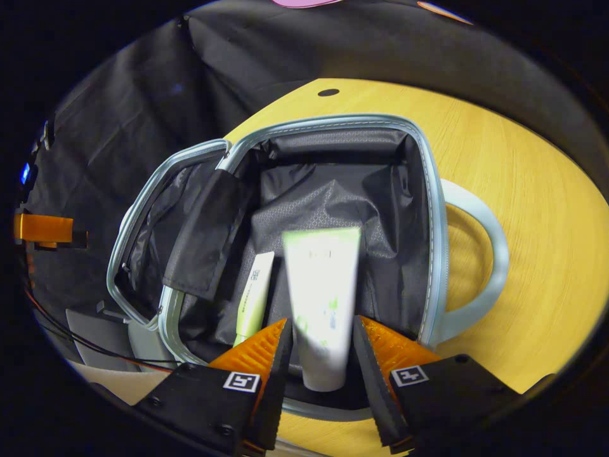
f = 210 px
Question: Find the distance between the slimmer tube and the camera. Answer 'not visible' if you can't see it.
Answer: 0.182 metres

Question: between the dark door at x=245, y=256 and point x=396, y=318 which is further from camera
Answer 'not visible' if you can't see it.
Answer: not visible

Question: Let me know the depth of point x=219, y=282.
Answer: 0.203 metres

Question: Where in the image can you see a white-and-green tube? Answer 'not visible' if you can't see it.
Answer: x=322, y=298

